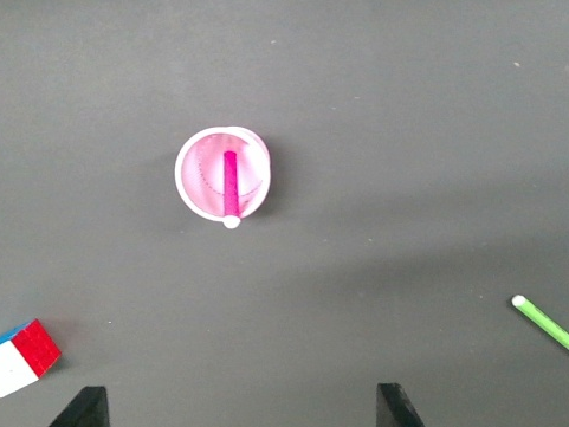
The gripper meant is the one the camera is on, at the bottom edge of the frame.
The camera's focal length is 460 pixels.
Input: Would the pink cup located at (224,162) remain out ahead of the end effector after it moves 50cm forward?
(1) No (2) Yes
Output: 1
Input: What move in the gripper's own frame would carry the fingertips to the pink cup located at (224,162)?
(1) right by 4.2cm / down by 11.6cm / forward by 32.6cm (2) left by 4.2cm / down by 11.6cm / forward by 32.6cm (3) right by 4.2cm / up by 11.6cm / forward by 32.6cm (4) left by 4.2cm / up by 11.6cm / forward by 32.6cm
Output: 4
